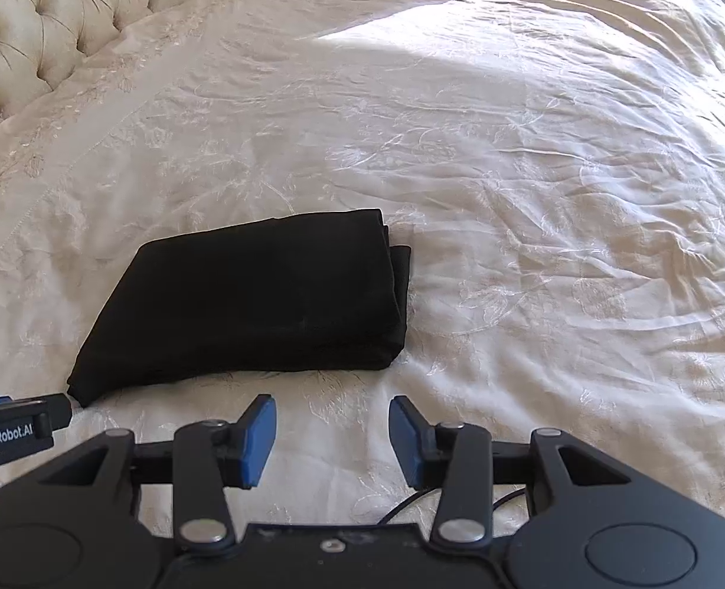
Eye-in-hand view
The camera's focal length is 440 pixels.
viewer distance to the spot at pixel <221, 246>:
43.0 centimeters
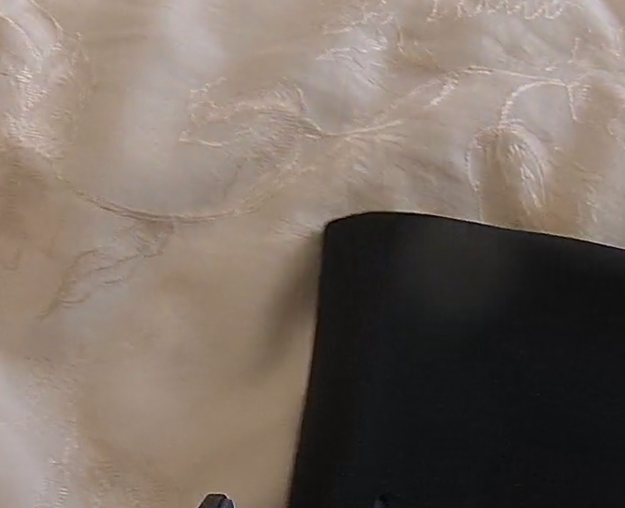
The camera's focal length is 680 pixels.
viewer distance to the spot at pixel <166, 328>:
19.8 centimeters
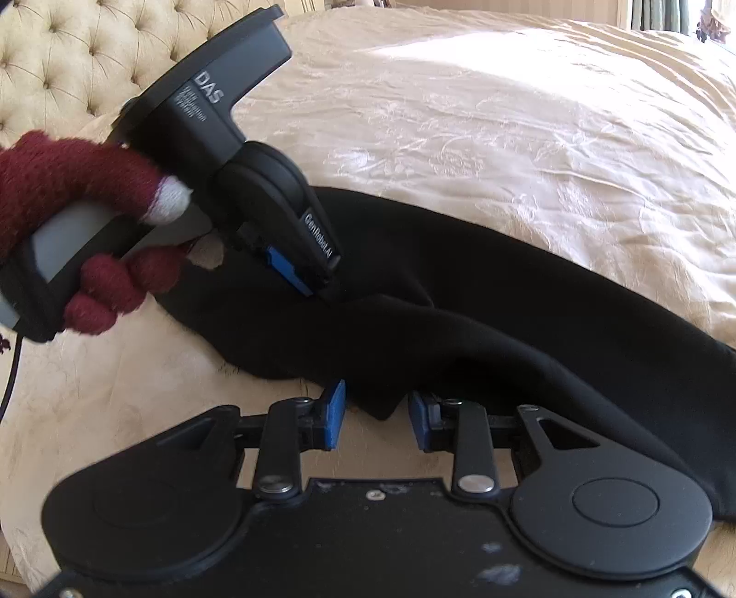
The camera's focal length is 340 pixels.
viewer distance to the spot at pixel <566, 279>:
19.3 centimeters
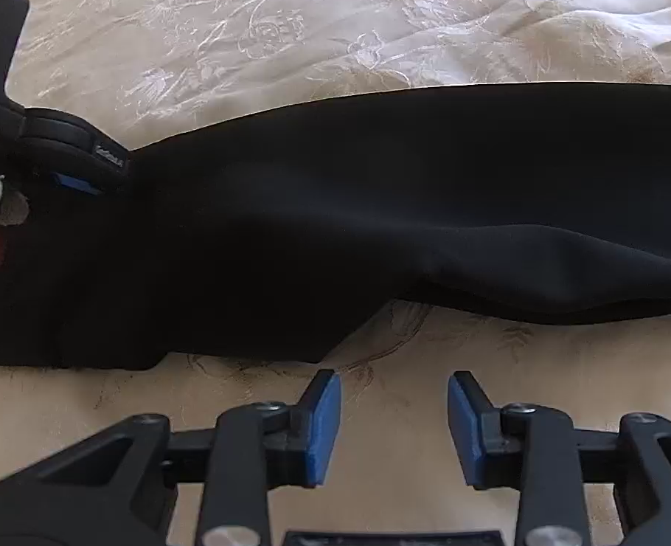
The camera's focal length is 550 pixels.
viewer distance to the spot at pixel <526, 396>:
20.3 centimeters
